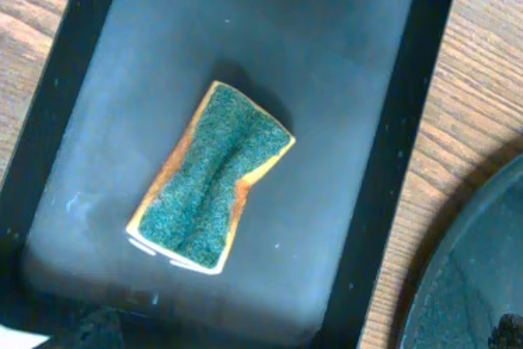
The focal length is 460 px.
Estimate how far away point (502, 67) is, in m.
0.323
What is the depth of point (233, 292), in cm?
26.6
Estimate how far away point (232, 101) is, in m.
0.237
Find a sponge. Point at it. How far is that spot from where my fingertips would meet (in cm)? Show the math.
Where the fingertips would meet: pixel (304, 337), depth ≈ 9.5 cm
Sponge: pixel (237, 140), depth ≈ 23.8 cm
Forward = object depth - fingertip depth = 23.8 - 9.5 = 14.3 cm
Right of the fingertips ≈ -3.6 cm
Down from the fingertips ≈ -5.2 cm
Total distance = √(forward² + right² + down²) = √(14.3² + (-3.6)² + (-5.2)²) = 15.6 cm
